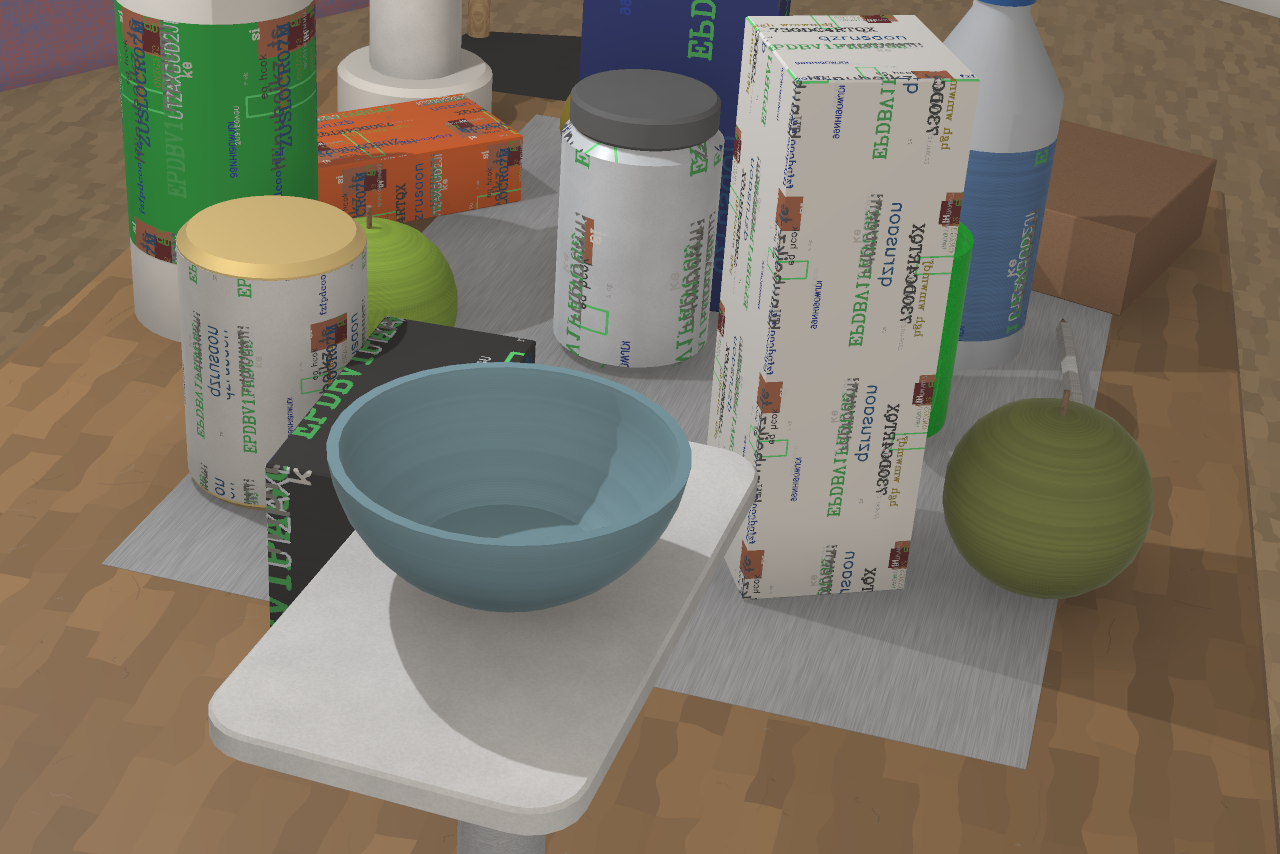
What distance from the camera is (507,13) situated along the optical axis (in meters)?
4.142

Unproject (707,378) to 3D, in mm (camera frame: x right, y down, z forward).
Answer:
(31, -23, 950)

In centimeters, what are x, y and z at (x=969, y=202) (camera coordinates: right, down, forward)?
(15.1, -10.3, 93.3)

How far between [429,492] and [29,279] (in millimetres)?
2556

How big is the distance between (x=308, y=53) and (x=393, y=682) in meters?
0.492

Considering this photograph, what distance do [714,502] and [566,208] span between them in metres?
0.383

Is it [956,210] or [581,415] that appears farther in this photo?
[956,210]

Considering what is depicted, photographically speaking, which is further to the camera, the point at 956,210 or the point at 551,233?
the point at 551,233

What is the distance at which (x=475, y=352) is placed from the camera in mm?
803

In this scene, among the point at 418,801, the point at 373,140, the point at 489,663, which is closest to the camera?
the point at 418,801

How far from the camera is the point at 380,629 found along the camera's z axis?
50.3 centimetres

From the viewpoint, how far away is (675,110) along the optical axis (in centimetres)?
89.9

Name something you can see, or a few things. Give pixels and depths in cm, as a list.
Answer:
- box (836, 291): 73.1 cm
- bowl (508, 481): 55.3 cm

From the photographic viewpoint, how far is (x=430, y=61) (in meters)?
1.170

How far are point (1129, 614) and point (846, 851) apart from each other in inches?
7.60

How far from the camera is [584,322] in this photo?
93.9 centimetres

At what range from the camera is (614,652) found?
50.1cm

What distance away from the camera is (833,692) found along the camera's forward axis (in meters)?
0.743
